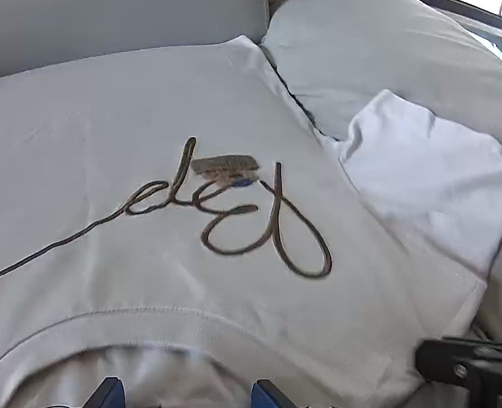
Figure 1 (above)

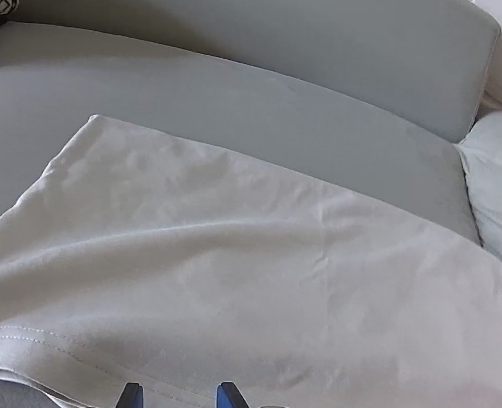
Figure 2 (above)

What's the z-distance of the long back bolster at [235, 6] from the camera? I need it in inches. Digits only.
23.6
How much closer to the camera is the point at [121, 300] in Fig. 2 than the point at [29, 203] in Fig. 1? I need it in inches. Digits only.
2.2
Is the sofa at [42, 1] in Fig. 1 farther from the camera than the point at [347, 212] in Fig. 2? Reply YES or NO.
YES
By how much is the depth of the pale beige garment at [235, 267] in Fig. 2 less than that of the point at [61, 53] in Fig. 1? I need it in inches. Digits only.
10.9
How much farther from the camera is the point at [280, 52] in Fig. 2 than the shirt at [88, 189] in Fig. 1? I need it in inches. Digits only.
12.9
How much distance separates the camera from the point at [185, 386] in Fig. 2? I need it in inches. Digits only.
7.4
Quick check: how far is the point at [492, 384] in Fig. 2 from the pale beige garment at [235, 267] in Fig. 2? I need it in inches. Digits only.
8.6
